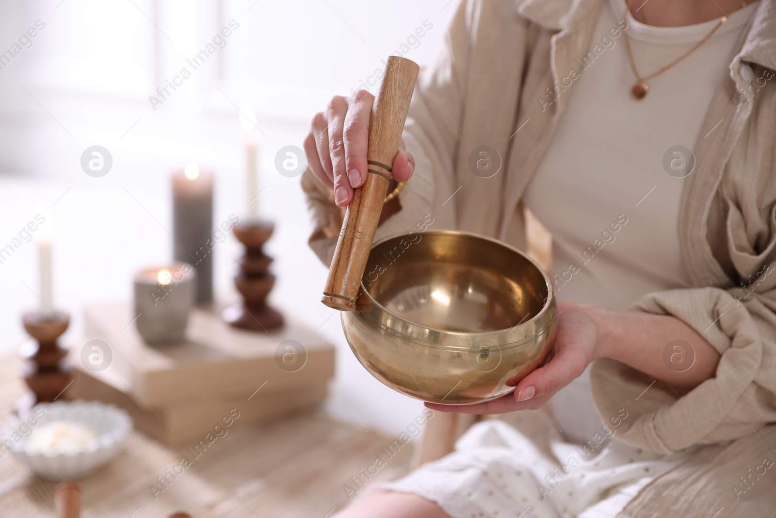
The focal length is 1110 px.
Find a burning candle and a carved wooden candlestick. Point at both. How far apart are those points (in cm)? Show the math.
Burning candle: at (194, 225), depth ≈ 123.3 cm
Carved wooden candlestick: at (254, 280), depth ≈ 121.6 cm
Difference across the image ≈ 9.2 cm
Depth difference = 123.3 - 121.6 = 1.7 cm
Distance = √(difference across the image² + depth difference²) = √(9.2² + 1.7²) = 9.4 cm
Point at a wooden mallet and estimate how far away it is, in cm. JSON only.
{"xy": [374, 184], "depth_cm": 78.4}
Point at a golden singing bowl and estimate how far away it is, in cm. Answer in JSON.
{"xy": [451, 316], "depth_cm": 88.4}
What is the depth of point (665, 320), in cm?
87.6
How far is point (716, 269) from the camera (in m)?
0.90
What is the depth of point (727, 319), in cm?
86.9
